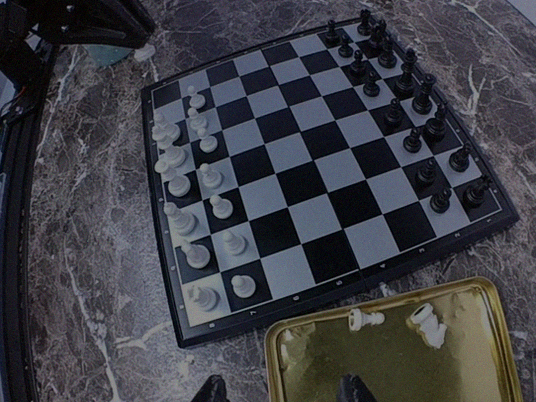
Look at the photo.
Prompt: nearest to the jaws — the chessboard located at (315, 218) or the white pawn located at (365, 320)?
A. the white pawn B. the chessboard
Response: A

